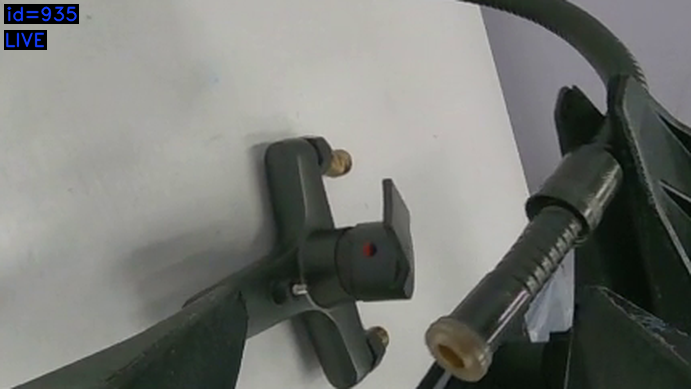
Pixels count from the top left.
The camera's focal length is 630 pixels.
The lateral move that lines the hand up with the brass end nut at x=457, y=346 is 11 mm to the right.
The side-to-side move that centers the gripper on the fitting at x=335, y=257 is 50 mm to the left.
